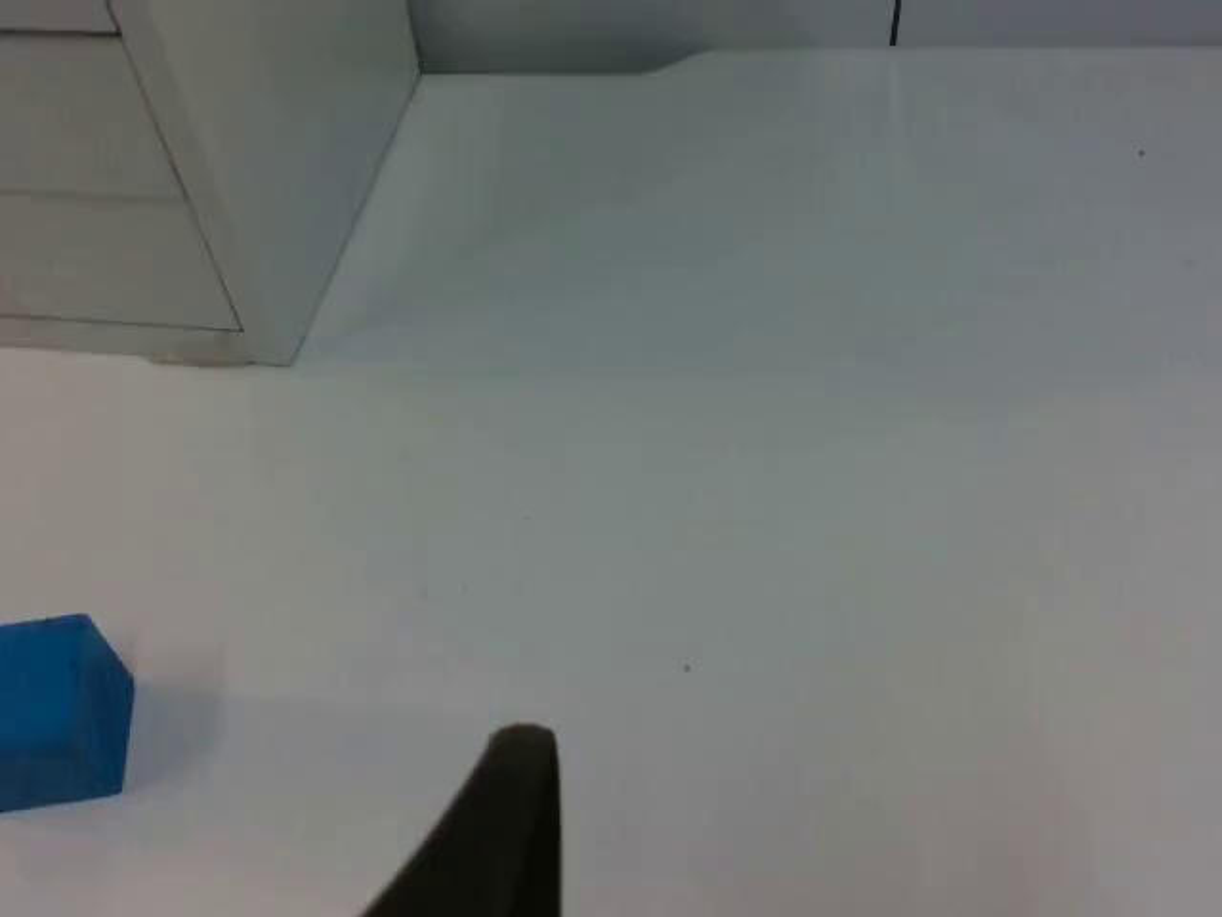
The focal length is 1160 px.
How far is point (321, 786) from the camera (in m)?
0.43
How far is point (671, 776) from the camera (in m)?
0.43
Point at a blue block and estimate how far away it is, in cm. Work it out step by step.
Pixel: (65, 686)
Edges: (66, 618), (66, 801)
Span in the image = 801 - 618 = 183 px
True span ~ 6.8 cm
Distance from the camera = focal length * true span / span in the image = 1160 * 6.8 / 183 = 43.1 cm
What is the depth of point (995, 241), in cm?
60.9
